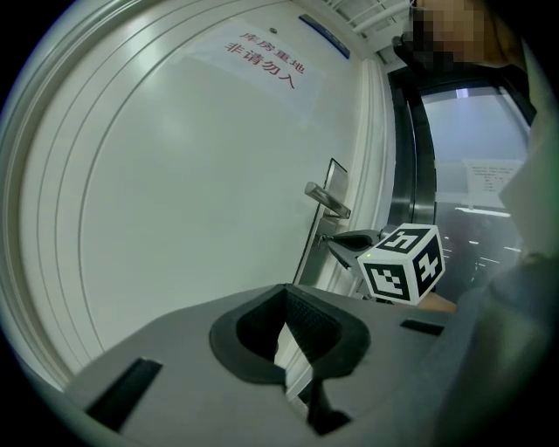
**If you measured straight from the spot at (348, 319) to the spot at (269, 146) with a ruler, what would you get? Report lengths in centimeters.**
25.9 cm

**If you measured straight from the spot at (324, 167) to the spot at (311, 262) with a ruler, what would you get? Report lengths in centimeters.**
22.7 cm

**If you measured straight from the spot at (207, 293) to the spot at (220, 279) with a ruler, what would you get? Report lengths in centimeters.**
3.6 cm

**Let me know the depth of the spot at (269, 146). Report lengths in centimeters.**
22.1 cm

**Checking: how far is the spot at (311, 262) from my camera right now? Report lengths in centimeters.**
29.5 cm

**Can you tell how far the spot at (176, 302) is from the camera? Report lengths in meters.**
0.170 m

